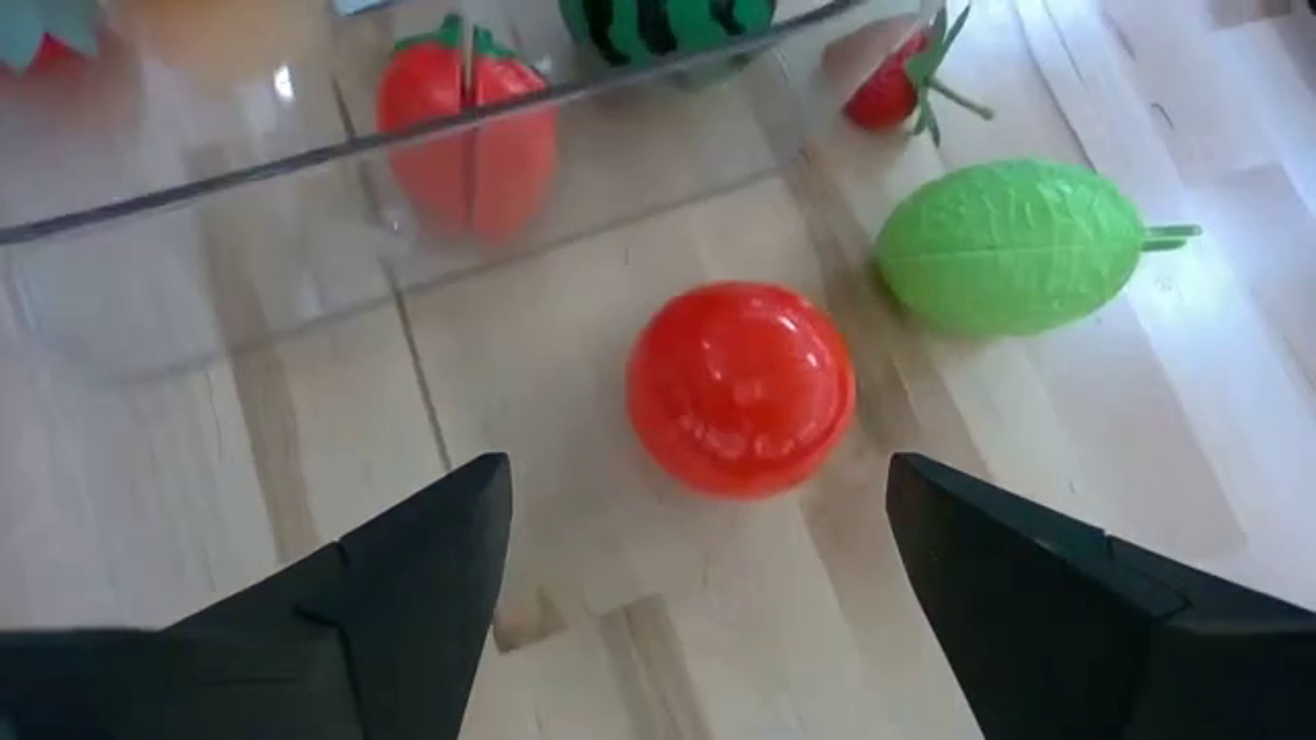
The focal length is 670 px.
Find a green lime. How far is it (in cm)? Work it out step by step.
Position in the image: (1012, 245)
Edge pixels: (890, 287), (1133, 206)
Size in pixels = sqrt((1133 - 890)^2 + (287 - 206)^2) = 256 px
Physical size ≈ 6.5 cm
Depth = focal length * physical size / size in pixels = 670 * 6.5 / 256 = 17.0 cm
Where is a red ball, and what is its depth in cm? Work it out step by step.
Position in the image: (743, 391)
Edge pixels: (628, 390), (854, 390)
Size in pixels = 854 - 628 = 226 px
Physical size ≈ 5.3 cm
Depth = focal length * physical size / size in pixels = 670 * 5.3 / 226 = 15.7 cm
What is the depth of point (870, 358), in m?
0.199
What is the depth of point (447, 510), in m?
0.082
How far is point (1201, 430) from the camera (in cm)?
21.0
